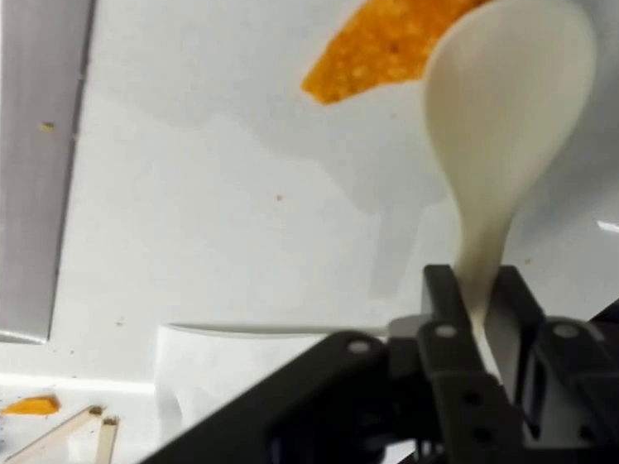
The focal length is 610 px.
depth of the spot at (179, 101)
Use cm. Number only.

14.3

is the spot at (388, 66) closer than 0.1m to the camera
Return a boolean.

False

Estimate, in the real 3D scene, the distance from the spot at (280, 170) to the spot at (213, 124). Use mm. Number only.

23

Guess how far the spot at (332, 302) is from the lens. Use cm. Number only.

21.6

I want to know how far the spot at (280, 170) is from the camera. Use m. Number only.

0.163

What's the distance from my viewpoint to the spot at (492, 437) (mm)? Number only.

87

